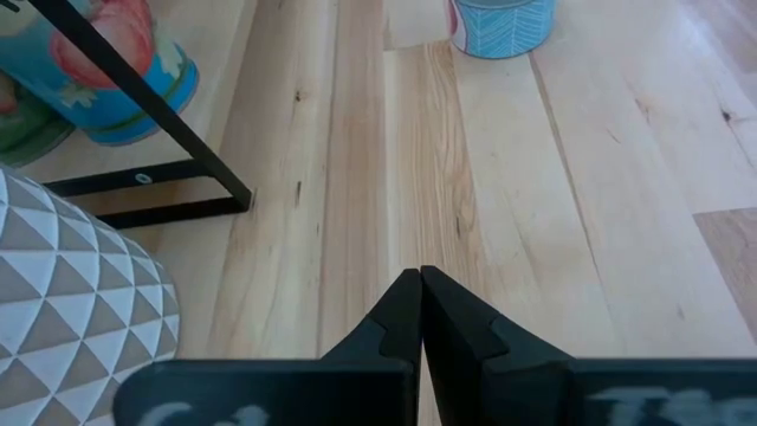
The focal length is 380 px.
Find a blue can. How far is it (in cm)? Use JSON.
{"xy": [500, 27], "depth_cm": 21.2}
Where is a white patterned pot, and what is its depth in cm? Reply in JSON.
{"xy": [88, 295], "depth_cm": 13.6}
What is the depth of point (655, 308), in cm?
14.7
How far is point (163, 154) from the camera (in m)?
0.184
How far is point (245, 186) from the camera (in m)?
0.212
